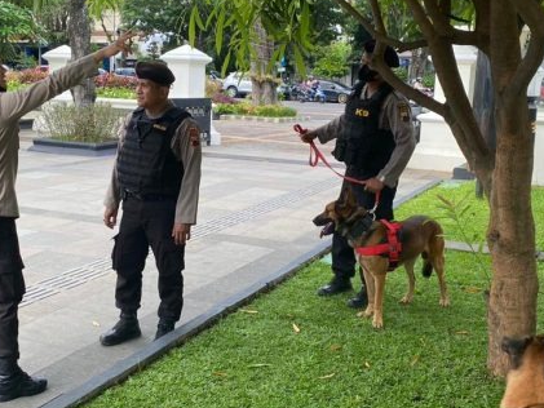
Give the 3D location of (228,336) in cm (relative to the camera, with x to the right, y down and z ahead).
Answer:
(-29, 86, 471)

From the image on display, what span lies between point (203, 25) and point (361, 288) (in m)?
2.60

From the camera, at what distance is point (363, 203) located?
550 centimetres

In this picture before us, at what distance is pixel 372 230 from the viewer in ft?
16.3

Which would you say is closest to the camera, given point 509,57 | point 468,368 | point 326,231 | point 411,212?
point 509,57

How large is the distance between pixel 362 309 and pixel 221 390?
5.72 feet

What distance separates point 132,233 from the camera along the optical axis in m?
4.54

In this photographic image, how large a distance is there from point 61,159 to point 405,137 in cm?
1012

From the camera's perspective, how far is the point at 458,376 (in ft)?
13.7

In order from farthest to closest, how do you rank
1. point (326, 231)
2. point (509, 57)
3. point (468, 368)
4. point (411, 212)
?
point (411, 212), point (326, 231), point (468, 368), point (509, 57)

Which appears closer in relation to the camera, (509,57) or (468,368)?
(509,57)

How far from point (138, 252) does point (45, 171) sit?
27.2 ft

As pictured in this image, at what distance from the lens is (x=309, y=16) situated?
10.9 ft

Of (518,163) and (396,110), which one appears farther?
(396,110)

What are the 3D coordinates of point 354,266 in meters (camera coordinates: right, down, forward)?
(0.65, 0.49, 5.82)

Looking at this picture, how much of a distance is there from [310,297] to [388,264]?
2.73 ft

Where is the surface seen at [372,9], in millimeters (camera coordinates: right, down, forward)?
(544, -1058, 4022)

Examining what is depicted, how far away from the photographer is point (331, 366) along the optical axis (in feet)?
14.0

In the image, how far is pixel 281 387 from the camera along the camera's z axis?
3.92 m

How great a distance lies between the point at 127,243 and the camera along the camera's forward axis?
4560 mm

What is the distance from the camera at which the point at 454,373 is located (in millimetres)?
4200

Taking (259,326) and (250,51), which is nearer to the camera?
(250,51)

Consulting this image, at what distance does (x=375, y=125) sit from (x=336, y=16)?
34.6m
